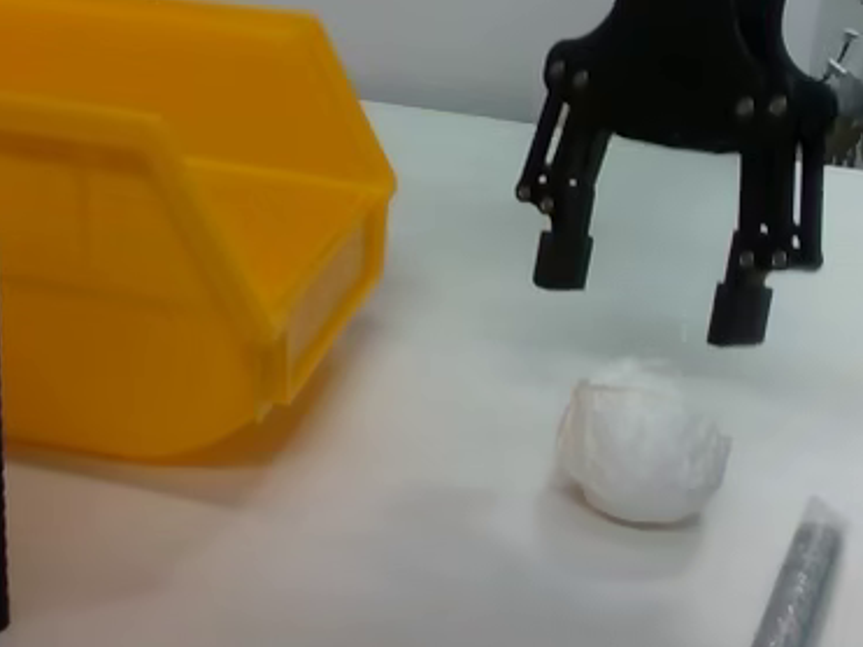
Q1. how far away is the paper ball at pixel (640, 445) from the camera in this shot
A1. The paper ball at pixel (640, 445) sits about 415 millimeters away.

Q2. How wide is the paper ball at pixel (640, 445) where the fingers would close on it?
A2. About 51 millimeters across.

